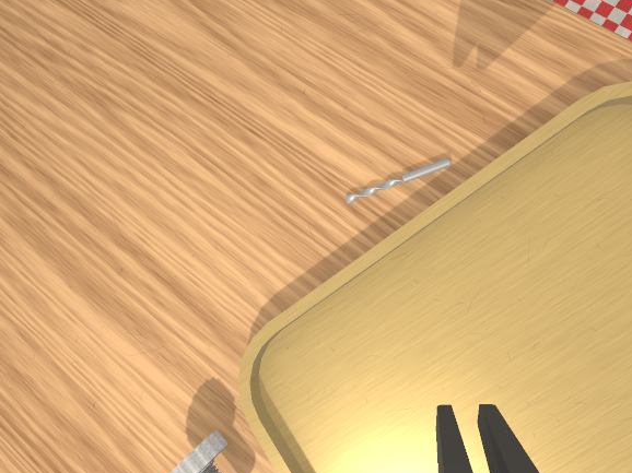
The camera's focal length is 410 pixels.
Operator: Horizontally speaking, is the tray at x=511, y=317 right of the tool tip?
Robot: yes
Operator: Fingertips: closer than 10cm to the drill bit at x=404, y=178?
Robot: no
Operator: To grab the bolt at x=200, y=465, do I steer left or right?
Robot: left
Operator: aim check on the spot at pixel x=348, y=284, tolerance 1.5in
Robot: no
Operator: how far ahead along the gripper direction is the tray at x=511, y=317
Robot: 11.2cm
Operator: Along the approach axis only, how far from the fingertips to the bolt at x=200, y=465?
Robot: 7.2cm
